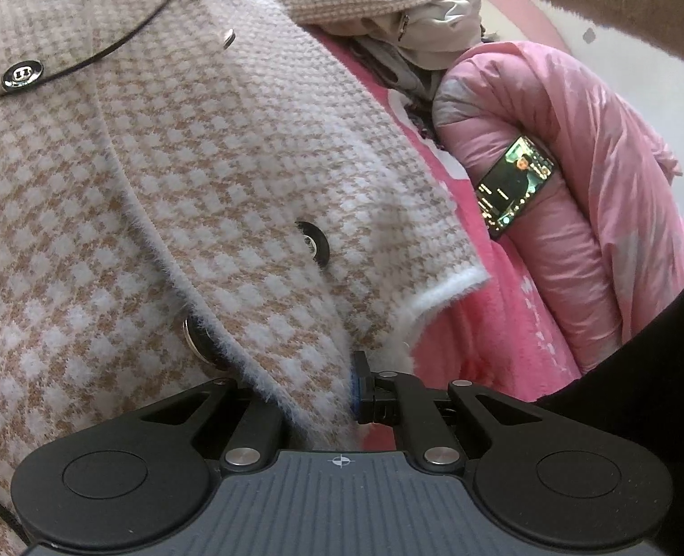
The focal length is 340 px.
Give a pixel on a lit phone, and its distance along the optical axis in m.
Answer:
(516, 186), 0.418 m

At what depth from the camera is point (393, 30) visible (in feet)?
1.400

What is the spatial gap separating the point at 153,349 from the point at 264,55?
240 mm

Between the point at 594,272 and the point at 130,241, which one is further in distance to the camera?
the point at 594,272

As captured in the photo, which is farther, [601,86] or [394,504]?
[601,86]

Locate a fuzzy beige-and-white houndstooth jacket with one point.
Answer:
(206, 186)

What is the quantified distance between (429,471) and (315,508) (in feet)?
0.079

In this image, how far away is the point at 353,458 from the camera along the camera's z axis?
6.2 centimetres

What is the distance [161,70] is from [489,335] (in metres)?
0.354

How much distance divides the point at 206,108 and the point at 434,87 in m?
0.473

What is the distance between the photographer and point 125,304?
97 mm

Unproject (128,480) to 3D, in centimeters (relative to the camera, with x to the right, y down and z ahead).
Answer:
(-4.1, 3.9, 4.6)

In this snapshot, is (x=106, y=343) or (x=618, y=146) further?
(x=618, y=146)

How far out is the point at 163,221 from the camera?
0.113m

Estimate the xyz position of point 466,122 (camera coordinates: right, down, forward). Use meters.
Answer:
(0.187, -0.236, 0.444)

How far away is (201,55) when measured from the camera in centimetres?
16.6

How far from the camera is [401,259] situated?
21.3cm

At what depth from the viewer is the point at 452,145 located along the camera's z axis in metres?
0.465

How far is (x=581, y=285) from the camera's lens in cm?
42.7

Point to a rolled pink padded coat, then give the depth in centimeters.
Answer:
[588,209], 41.4 centimeters
